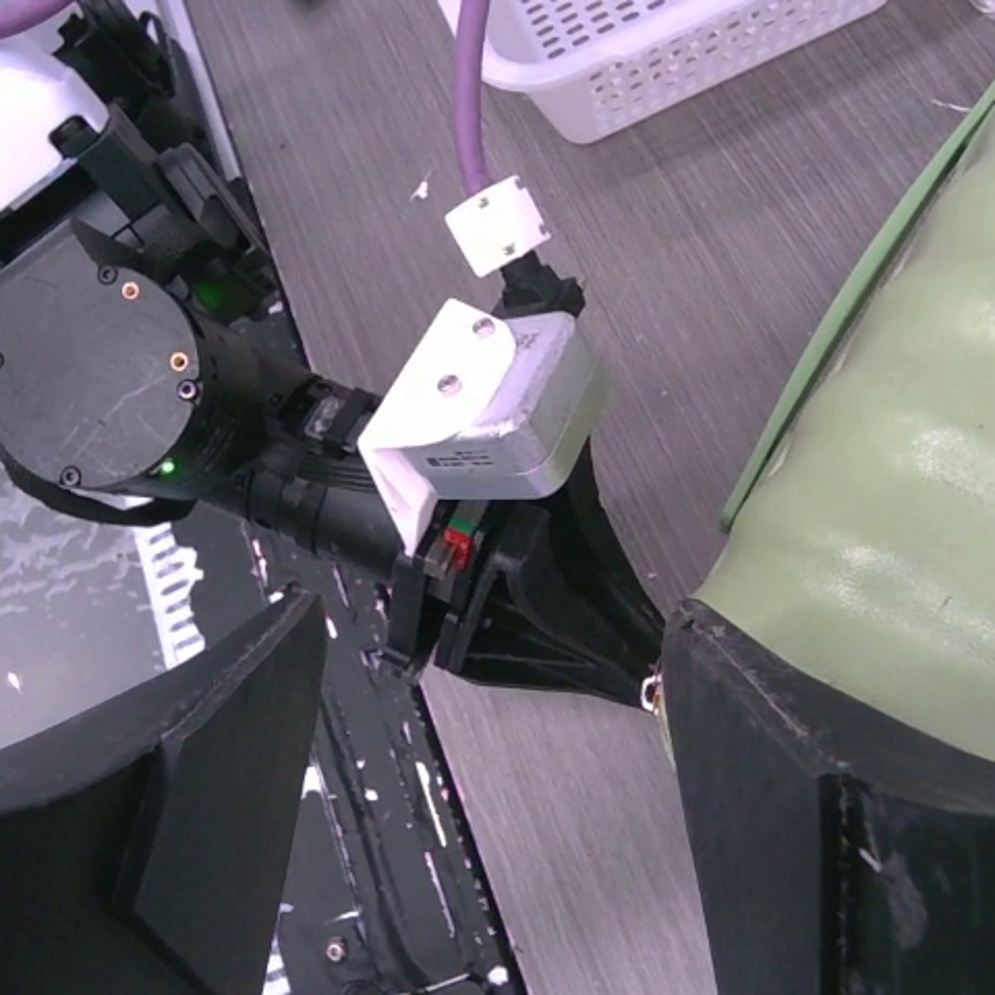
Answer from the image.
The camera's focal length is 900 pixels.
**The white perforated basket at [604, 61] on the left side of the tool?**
no

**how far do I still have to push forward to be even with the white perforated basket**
328 mm

